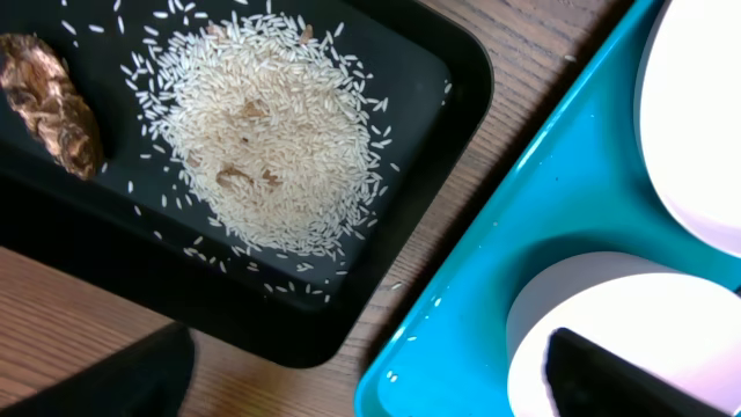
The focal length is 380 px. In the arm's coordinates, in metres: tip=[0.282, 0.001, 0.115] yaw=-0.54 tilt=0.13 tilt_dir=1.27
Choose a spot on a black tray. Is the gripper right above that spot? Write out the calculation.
Black tray: at (71, 221)
Where the gripper would land: (376, 200)
Gap right in the image ≈ -0.174 m
Gap up in the image ≈ -0.015 m
Image right, in the arm's axes = (cos(yaw), sin(yaw)) = (cos(-0.54), sin(-0.54)) = (0.858, -0.514)
Image up, in the arm's axes = (-sin(yaw), cos(yaw)) = (0.514, 0.858)
Move = gap right × image right + gap up × image up = -0.174 × (0.858, -0.514) + (-0.015) × (0.514, 0.858) = (-0.157, 0.077) m
Target = tip + move = (0.282, 0.001) + (-0.157, 0.077) = (0.125, 0.078) m
Length of the move = √((-0.157)² + 0.077²) = 0.175 m
Lined up (within 0.02 m)? 0.175 ≥ 0.02, so no
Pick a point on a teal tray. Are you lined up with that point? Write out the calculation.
Teal tray: at (572, 206)
Where the gripper would land: (376, 200)
Gap right in the image ≈ 0.107 m
Gap up in the image ≈ -0.002 m
Image right, in the arm's axes = (cos(yaw), sin(yaw)) = (cos(-0.54), sin(-0.54)) = (0.858, -0.514)
Image up, in the arm's axes = (-sin(yaw), cos(yaw)) = (0.514, 0.858)
Move = gap right × image right + gap up × image up = 0.107 × (0.858, -0.514) + (-0.002) × (0.514, 0.858) = (0.091, -0.057) m
Target = tip + move = (0.282, 0.001) + (0.091, -0.057) = (0.373, -0.056) m
Length of the move = √(0.091² + (-0.057)²) = 0.107 m
Lined up (within 0.02 m)? 0.107 ≥ 0.02, so no
